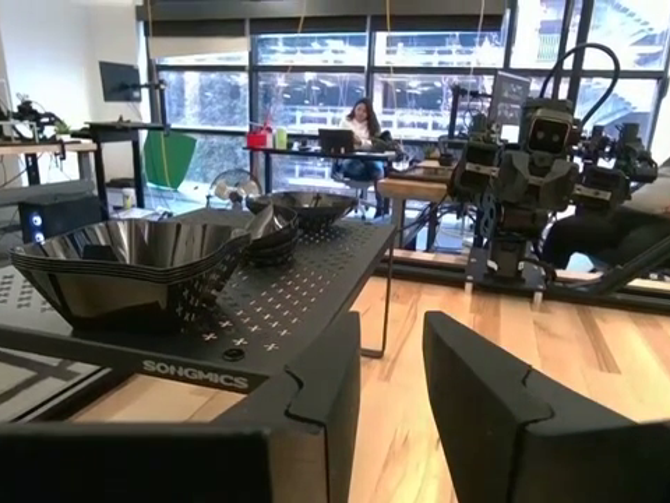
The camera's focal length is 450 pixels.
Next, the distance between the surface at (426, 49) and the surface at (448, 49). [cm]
20.9cm.
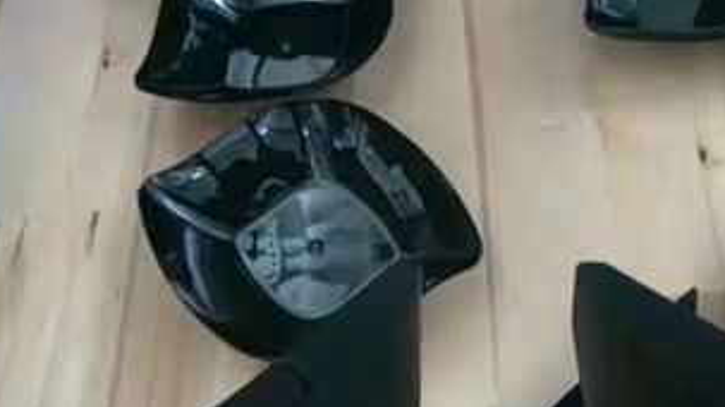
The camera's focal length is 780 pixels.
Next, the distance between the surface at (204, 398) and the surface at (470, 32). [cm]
16.4cm.
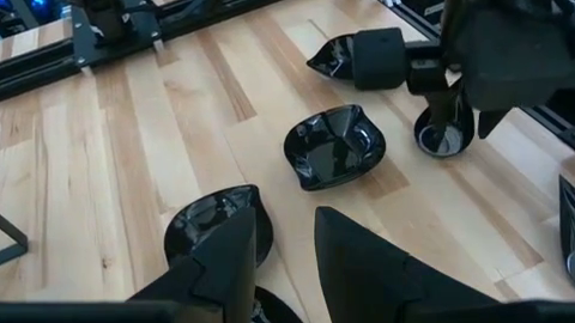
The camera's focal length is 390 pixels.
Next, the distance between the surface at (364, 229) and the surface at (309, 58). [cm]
42.4cm.
